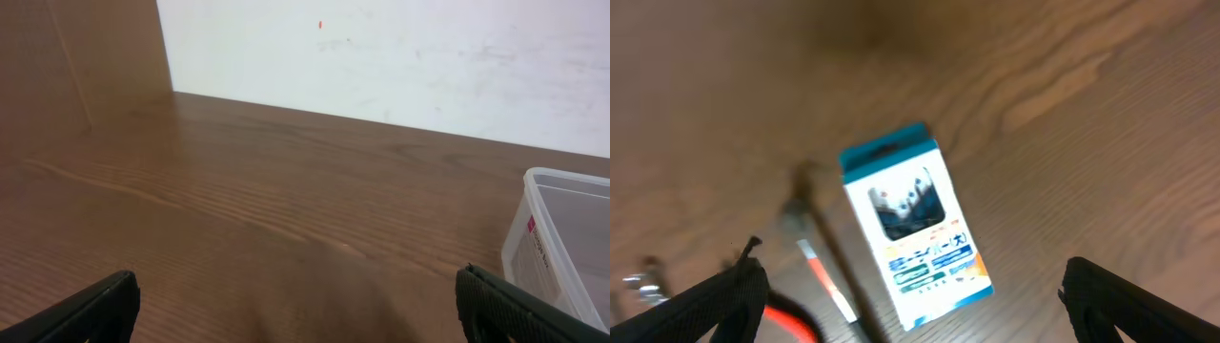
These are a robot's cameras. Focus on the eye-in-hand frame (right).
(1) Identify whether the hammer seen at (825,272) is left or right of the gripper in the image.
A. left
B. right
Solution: A.
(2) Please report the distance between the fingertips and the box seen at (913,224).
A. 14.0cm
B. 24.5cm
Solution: A.
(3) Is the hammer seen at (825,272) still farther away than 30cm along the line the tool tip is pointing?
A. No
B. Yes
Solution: A.
